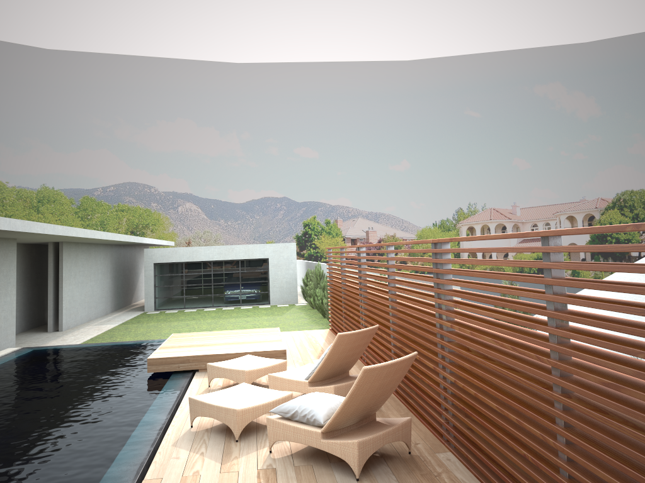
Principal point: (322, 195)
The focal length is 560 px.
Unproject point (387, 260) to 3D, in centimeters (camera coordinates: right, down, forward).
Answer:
(78, 79, 664)

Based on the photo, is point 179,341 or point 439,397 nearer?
point 439,397

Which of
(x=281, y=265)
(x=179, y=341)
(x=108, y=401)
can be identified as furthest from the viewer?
(x=281, y=265)

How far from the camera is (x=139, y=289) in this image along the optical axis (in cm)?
3092

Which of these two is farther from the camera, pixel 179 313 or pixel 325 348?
pixel 179 313

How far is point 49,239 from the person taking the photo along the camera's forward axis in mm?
16455

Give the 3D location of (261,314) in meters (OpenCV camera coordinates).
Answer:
(-2.32, 4.59, 21.28)

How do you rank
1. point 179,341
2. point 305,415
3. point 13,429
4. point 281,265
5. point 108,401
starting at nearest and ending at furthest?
point 305,415
point 13,429
point 108,401
point 179,341
point 281,265

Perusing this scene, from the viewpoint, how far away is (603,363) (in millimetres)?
2495

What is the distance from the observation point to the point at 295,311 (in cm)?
2193

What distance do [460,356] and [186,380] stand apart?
453 cm

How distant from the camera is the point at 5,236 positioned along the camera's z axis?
45.2 ft

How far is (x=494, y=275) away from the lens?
360 cm

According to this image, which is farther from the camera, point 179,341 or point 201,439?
point 179,341

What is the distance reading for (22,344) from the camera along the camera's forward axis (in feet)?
51.9

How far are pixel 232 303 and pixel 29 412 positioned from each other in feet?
62.7

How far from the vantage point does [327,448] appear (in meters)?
4.25

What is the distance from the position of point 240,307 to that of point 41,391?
1784 cm

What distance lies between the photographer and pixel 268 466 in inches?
173

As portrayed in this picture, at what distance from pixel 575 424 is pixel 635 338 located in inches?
310

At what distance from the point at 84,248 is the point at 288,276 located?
884 centimetres

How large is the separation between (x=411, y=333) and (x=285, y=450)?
1758 millimetres

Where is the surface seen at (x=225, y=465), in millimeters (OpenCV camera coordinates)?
(-774, 2171, 4455)
